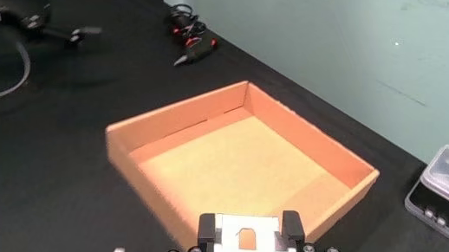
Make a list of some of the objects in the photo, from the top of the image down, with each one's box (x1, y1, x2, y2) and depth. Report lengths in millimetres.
- black soldering iron: [169, 3, 218, 66]; 583 mm
- open cardboard box: [107, 81, 379, 249]; 402 mm

